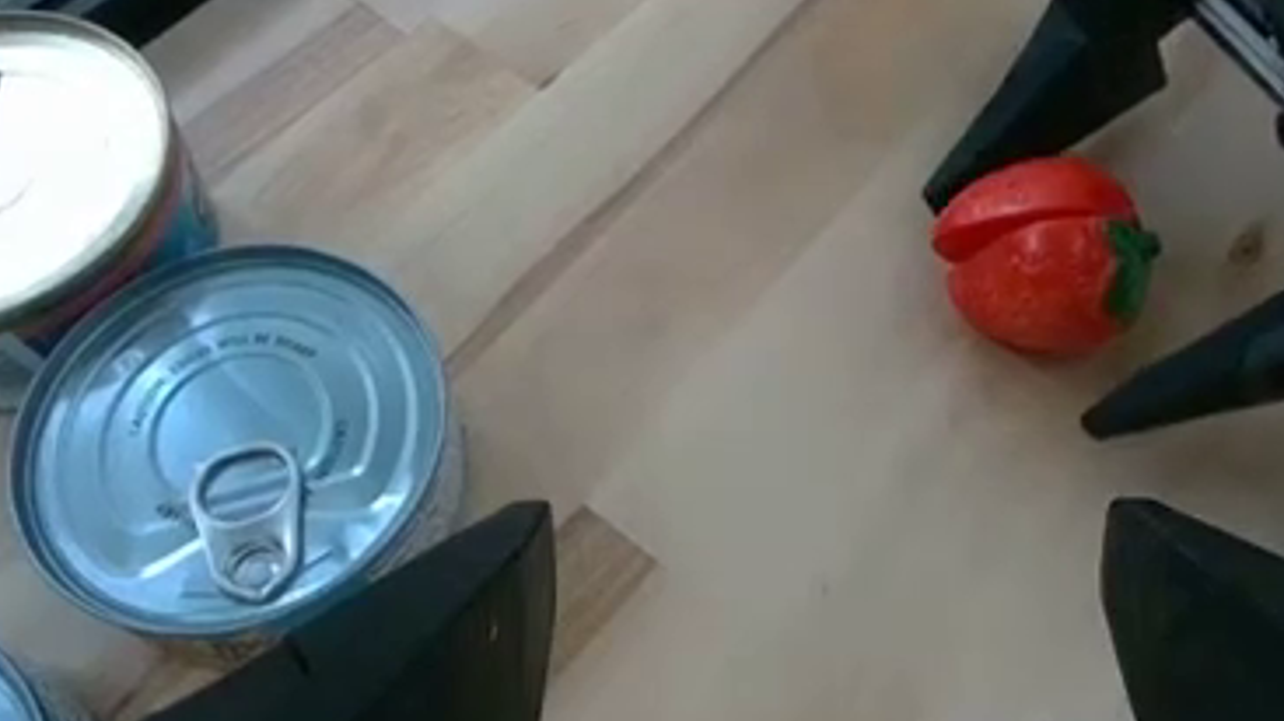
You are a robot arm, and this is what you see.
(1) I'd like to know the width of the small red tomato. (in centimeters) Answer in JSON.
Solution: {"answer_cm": 4.4}
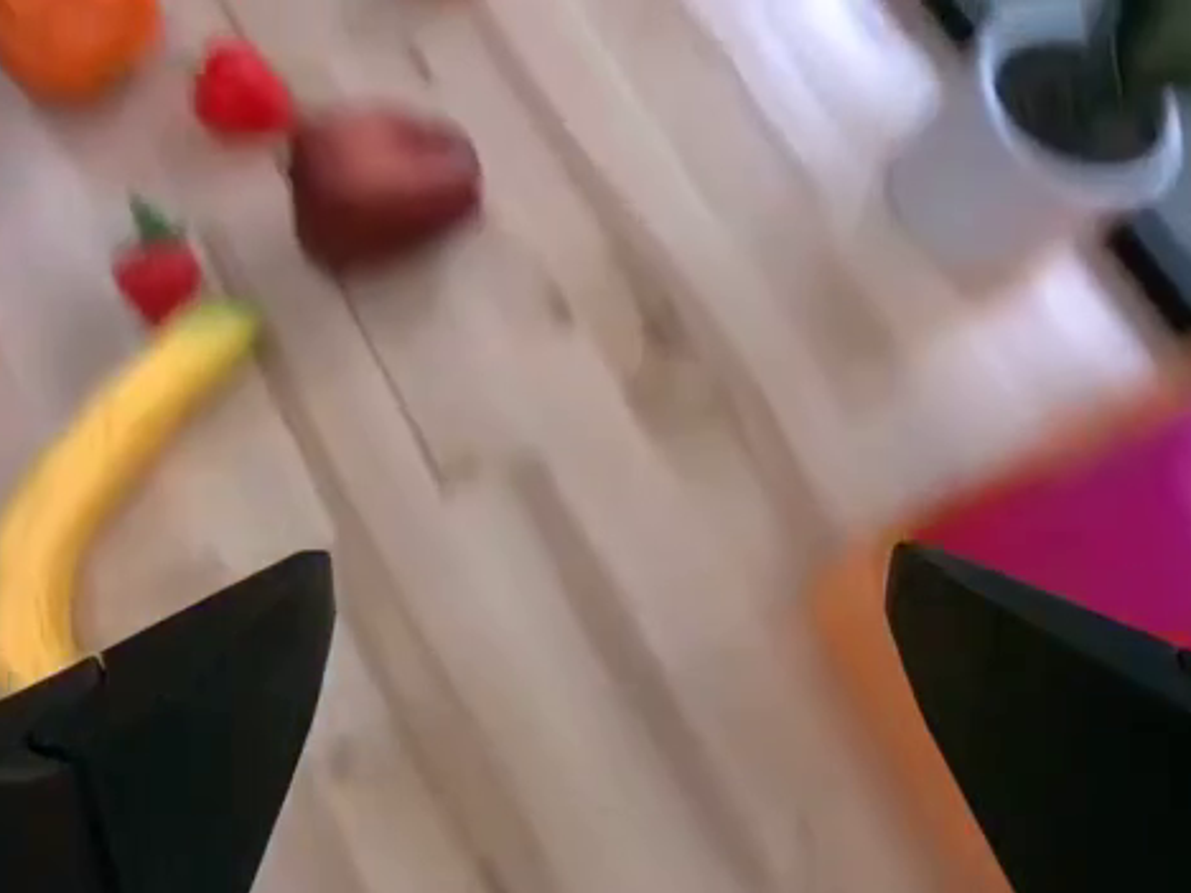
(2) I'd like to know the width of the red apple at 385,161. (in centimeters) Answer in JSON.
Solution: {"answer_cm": 7.3}
